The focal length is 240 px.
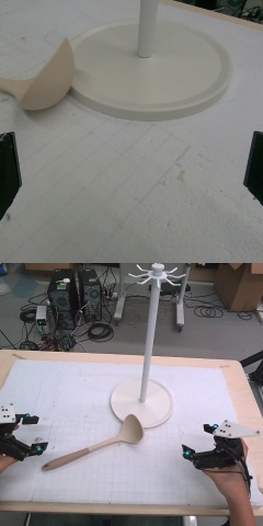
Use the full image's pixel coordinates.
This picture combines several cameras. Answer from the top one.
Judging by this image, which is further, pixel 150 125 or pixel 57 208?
pixel 150 125

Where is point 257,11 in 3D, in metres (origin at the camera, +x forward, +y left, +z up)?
(1.795, -0.896, 0.858)

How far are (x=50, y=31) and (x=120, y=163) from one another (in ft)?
0.892

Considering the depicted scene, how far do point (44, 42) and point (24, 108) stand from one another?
0.159 meters

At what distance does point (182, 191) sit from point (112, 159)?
0.200 ft

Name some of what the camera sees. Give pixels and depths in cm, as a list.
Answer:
- ladle bowl (45, 82): 21.4 cm

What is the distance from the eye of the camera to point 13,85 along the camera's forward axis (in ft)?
0.846

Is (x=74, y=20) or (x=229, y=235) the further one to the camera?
(x=74, y=20)

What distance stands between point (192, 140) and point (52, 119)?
13.4 centimetres

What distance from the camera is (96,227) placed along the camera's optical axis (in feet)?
0.529

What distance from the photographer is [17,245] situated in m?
0.149

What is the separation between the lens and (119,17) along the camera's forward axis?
392mm

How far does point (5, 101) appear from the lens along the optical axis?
0.246 meters

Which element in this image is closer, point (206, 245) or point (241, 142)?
point (206, 245)

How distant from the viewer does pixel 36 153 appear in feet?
0.662

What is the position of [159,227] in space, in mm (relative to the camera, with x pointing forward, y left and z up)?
(165, -18, -65)

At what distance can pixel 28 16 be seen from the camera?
401 mm

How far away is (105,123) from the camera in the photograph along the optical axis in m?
0.230
